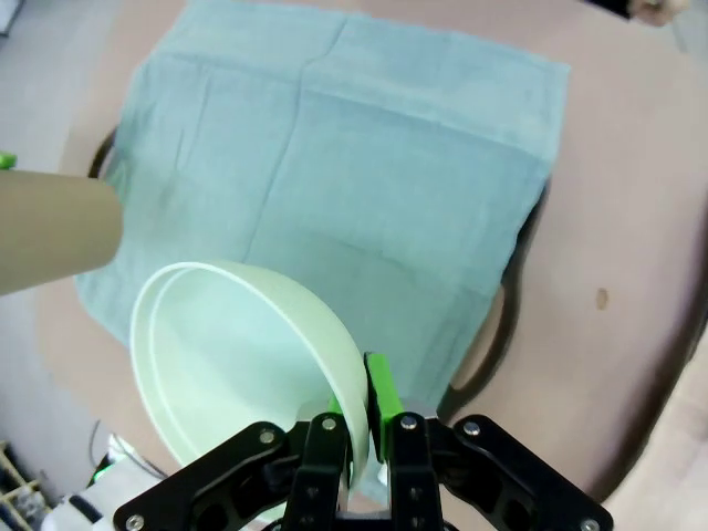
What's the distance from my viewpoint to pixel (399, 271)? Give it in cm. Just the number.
30.0
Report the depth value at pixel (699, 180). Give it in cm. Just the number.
23.7
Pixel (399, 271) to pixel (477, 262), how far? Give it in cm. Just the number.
5.8
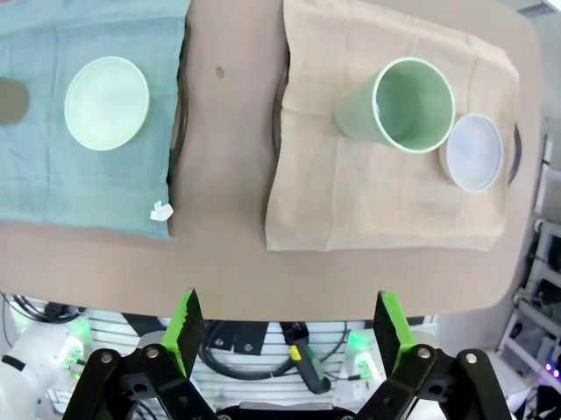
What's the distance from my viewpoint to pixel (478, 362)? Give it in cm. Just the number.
9.8
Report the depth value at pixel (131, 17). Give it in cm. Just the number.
33.1
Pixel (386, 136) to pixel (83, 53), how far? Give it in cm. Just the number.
40.6
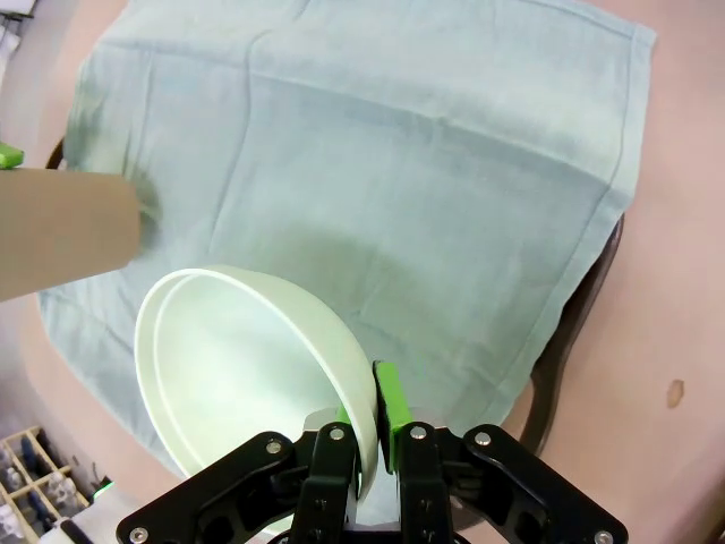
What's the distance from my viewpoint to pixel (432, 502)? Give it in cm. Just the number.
8.6
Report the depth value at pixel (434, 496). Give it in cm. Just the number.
8.8
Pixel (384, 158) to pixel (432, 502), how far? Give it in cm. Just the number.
15.8
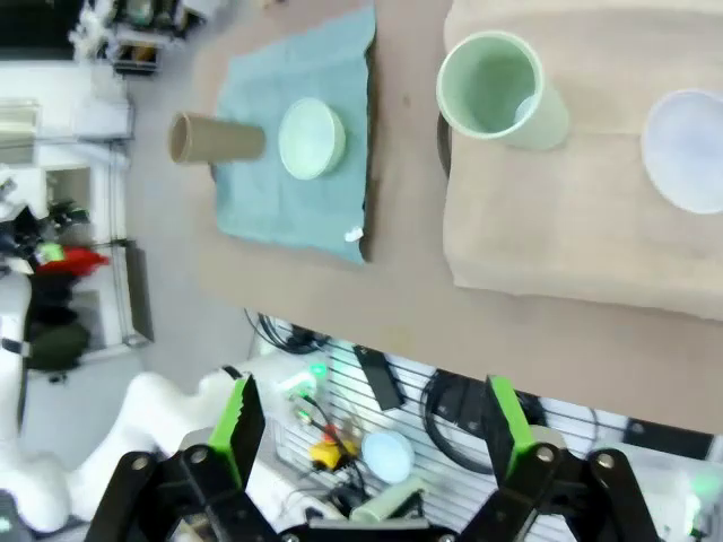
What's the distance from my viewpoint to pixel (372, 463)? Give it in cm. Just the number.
79.4
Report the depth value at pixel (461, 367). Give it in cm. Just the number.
52.5
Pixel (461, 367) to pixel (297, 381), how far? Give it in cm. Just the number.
48.1
